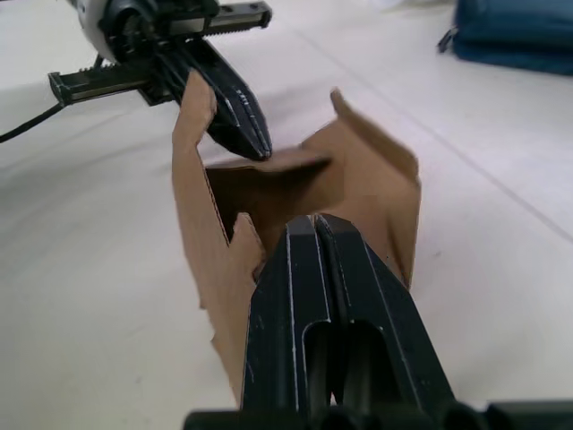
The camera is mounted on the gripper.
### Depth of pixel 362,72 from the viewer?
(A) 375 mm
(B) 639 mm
(A)

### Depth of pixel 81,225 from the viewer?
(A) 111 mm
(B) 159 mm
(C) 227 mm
(C)

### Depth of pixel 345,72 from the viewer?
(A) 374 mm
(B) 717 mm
(A)

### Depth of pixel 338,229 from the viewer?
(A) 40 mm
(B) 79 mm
(B)

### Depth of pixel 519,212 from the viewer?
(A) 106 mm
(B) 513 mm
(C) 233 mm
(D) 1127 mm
(C)

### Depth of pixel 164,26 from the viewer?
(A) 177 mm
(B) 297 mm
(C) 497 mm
(A)

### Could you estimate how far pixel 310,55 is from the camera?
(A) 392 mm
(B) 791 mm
(A)

